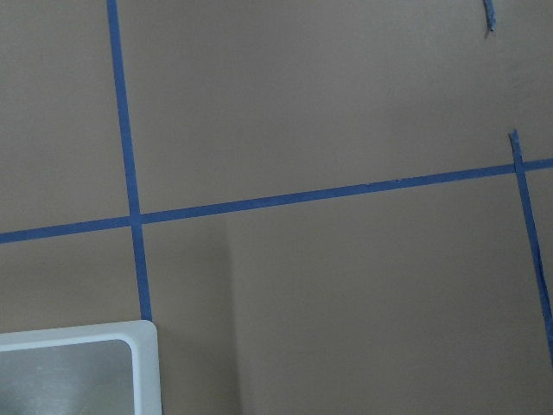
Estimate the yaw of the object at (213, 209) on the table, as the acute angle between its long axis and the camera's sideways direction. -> ~8 degrees
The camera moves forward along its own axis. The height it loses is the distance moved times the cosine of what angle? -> ~7 degrees
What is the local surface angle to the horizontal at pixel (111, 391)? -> ~4 degrees
